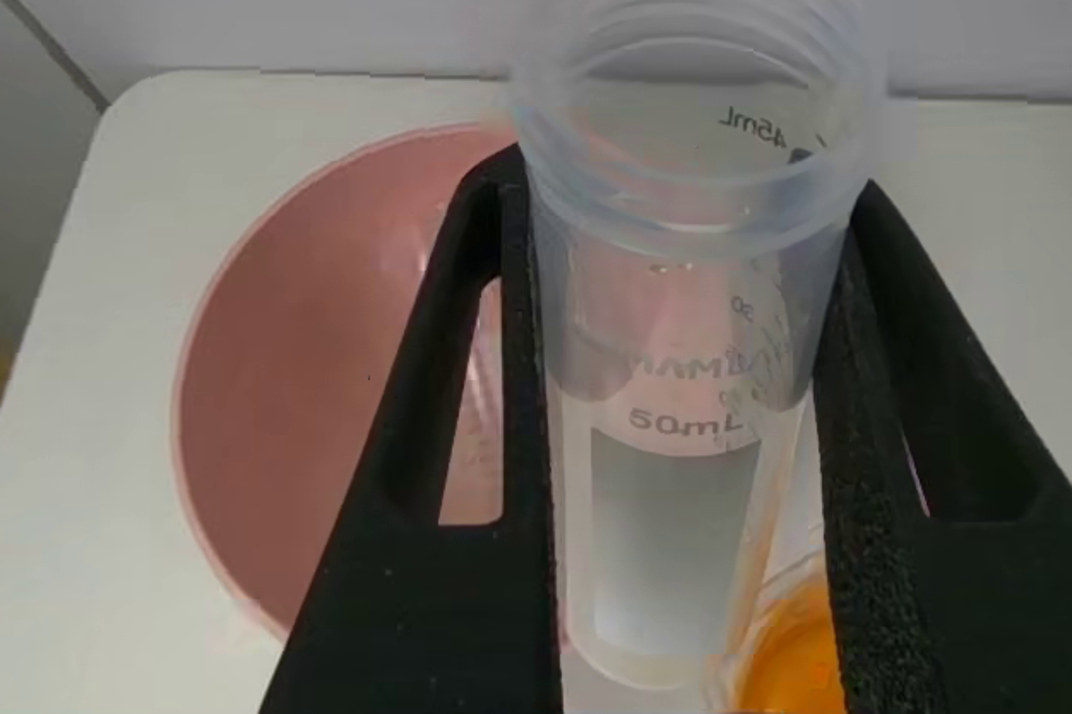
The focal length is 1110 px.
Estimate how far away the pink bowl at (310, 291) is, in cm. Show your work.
Real size ≈ 12.2 cm
Edges: (207, 551), (393, 137)
Apparent size = √((393 - 207)² + (551 - 137)²) = 454 px
Distance from the camera = focal length · real size / apparent size = 1110 · 12.2 / 454 = 29.8 cm
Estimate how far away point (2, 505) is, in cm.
36.4
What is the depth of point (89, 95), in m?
0.46
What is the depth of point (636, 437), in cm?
11.8
